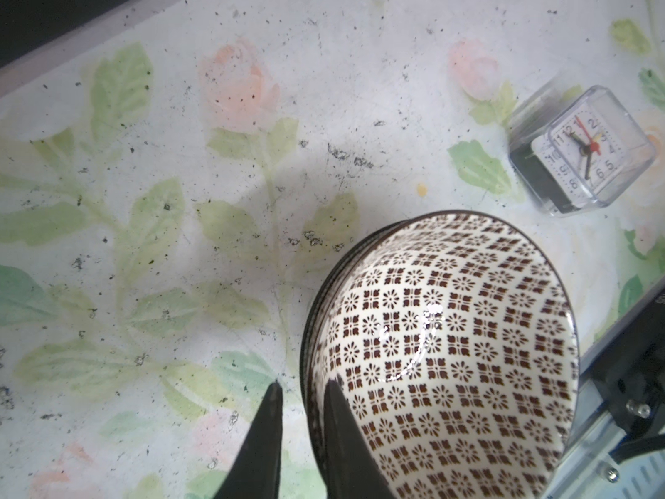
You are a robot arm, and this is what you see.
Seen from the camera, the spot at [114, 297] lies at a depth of 14 centimeters.
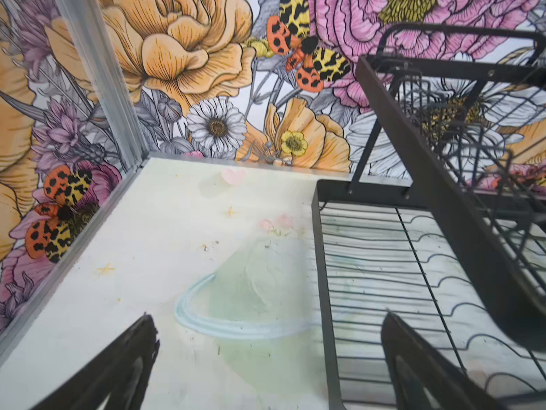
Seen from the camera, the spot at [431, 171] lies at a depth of 12 centimeters.
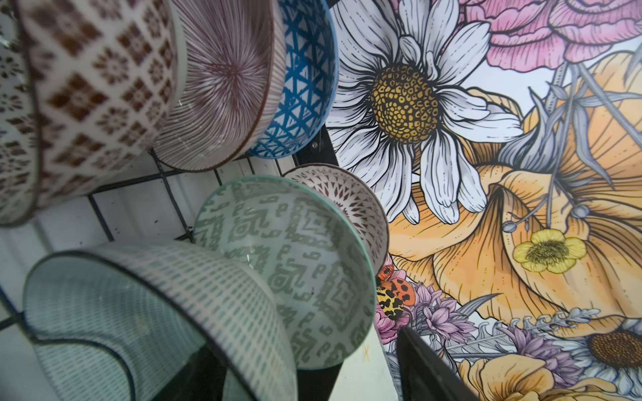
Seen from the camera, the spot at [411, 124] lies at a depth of 31 centimeters.
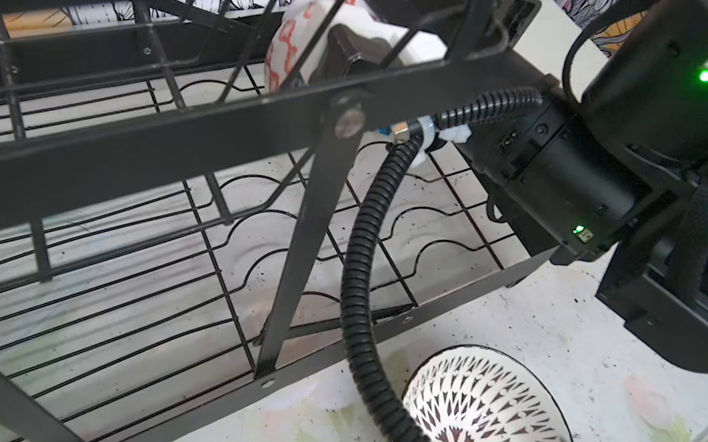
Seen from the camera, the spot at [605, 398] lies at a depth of 36 centimeters.
